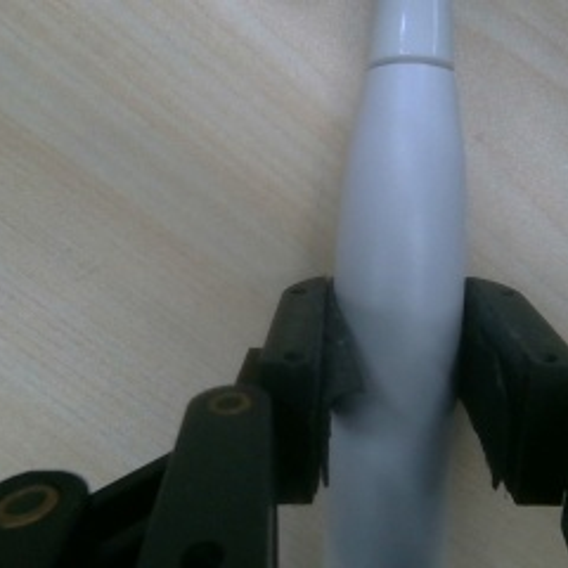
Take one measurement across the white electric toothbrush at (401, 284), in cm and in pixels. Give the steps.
Real size ~ 2.1 cm
Endpoints: (334, 282), (462, 286)
Size in the image = sqrt((462 - 334)**2 + (286 - 282)**2) = 128 px
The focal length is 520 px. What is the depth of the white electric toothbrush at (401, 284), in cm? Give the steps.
Distance = focal length * real size / size in the image = 520 * 2.1 / 128 = 8.5 cm
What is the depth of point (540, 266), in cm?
11.5
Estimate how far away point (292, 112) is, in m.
0.11
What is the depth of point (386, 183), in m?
0.08
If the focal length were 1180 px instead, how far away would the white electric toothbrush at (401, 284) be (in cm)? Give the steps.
Distance = focal length * real size / size in the image = 1180 * 2.1 / 128 = 19.4 cm
